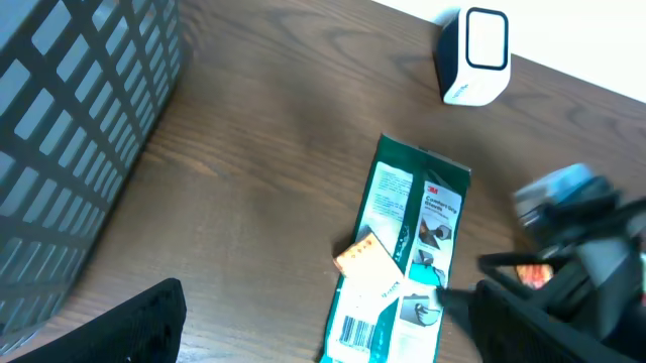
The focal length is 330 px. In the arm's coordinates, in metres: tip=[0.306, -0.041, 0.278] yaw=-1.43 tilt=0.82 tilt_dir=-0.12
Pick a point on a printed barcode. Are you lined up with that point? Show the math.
Printed barcode: at (357, 332)
Spot straight below the gripper: (252, 294)
Gap right in the picture: about 0.117 m
Gap up in the picture: about -0.040 m
Picture right, in the arm's axes = (cos(yaw), sin(yaw)) = (cos(-1.43), sin(-1.43)) = (0.140, -0.990)
Picture up, in the arm's axes = (-sin(yaw), cos(yaw)) = (0.990, 0.140)
Move = gap right * picture right + gap up * picture up = 0.117 * (0.140, -0.990) + (-0.040) * (0.990, 0.140) = (-0.023, -0.121) m
Goal = tip + move = (0.306, -0.041) + (-0.023, -0.121) = (0.283, -0.162) m
Distance to move = sqrt((-0.023)^2 + (-0.121)^2) = 0.123 m
Lined up (within 0.02 m)? 0.123 >= 0.02, so no
